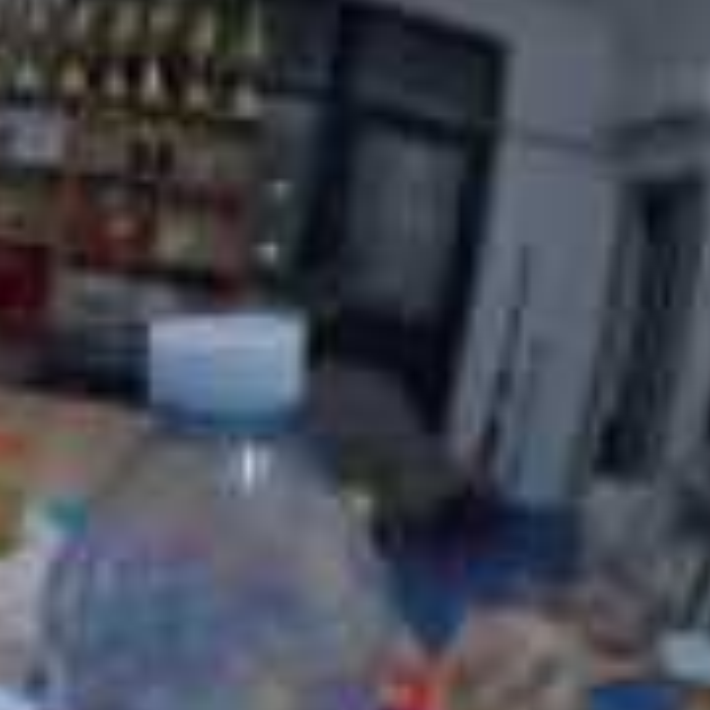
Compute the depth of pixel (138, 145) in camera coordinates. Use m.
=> 2.985 m.
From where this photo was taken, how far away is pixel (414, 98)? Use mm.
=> 3572 mm.
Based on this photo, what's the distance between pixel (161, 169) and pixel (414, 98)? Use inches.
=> 56.7 in.
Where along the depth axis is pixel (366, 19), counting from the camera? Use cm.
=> 343.5 cm.
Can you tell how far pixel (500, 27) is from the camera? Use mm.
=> 3612 mm.
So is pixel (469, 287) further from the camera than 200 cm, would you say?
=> Yes.
